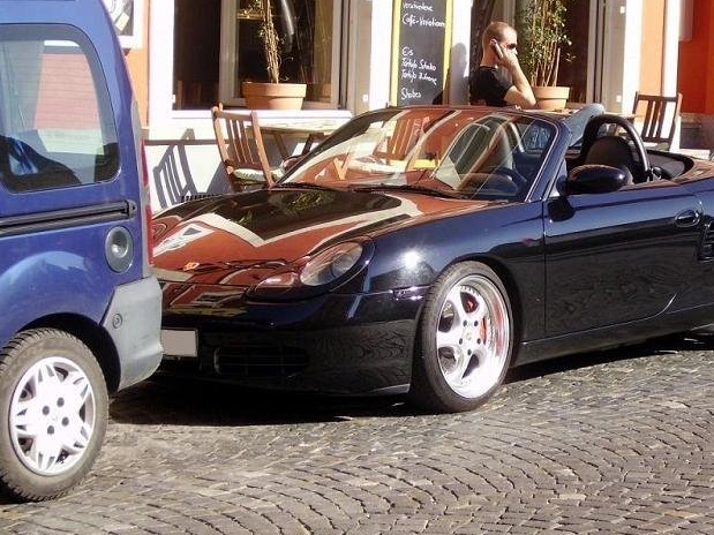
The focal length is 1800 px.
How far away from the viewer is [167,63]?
14656 mm

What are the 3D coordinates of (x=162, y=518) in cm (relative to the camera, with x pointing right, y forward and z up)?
(-62, 578, -80)

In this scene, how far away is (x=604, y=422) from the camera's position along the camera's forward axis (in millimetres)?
7423

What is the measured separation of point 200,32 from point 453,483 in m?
9.92

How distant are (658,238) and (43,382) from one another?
11.8 ft

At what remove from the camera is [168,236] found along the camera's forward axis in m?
8.05

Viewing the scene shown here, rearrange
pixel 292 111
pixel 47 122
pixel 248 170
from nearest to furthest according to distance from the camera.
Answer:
pixel 47 122 < pixel 248 170 < pixel 292 111

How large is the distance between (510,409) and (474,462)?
111 cm

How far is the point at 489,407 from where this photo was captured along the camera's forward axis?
7.74 meters

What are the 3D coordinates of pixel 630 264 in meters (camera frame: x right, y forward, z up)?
(1.27, 8.35, 0.01)

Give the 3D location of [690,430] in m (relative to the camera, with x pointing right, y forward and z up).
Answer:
(1.35, 7.28, -0.66)

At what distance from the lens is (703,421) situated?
24.5 feet

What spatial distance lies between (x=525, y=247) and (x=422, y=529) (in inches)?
94.6

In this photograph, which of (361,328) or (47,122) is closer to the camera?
(47,122)

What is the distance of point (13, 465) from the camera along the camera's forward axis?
584cm

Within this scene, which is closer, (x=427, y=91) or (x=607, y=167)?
(x=607, y=167)

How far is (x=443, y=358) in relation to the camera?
7531mm

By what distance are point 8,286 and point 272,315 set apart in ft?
5.25

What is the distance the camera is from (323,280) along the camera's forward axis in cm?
723

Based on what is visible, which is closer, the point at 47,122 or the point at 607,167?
the point at 47,122

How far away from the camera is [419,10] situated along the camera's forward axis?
54.2ft

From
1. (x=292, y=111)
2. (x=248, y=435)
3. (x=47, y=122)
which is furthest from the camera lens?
(x=292, y=111)

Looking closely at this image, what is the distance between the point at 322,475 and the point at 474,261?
154 cm
